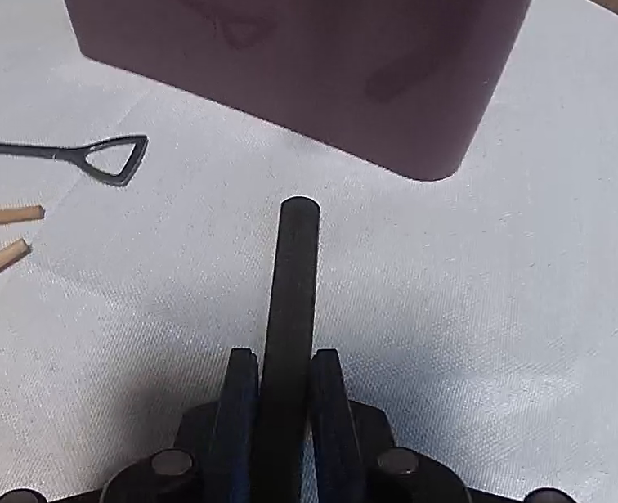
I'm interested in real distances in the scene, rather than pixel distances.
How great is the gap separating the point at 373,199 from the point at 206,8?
84 mm

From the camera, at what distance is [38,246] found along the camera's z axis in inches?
5.70

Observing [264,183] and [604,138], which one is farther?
[604,138]

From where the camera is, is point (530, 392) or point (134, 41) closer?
point (530, 392)

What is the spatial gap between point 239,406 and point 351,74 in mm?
101

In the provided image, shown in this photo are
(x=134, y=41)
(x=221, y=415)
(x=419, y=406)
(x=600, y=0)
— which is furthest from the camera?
(x=600, y=0)

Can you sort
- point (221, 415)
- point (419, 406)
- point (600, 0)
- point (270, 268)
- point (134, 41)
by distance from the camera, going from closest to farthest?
point (221, 415) → point (419, 406) → point (270, 268) → point (134, 41) → point (600, 0)

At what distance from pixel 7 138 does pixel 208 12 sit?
95 mm

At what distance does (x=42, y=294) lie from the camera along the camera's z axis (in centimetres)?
13.6

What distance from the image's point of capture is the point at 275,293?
0.138 meters

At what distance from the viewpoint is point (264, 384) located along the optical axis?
0.401 feet

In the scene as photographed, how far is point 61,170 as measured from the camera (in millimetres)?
162

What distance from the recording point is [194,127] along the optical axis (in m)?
0.177

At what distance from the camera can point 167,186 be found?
0.529 feet

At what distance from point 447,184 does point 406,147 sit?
0.022 m

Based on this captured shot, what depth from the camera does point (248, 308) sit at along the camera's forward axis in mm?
139

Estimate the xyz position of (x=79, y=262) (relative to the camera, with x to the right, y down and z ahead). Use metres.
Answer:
(-0.070, 0.004, 0.143)

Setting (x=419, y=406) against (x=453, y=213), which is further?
(x=453, y=213)

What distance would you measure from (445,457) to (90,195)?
136 mm

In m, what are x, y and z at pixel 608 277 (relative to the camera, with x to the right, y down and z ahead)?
(0.105, 0.010, 0.153)

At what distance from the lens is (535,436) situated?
12.3 cm

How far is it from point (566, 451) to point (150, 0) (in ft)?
0.646

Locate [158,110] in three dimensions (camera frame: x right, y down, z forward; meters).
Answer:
(-0.057, -0.054, 0.181)
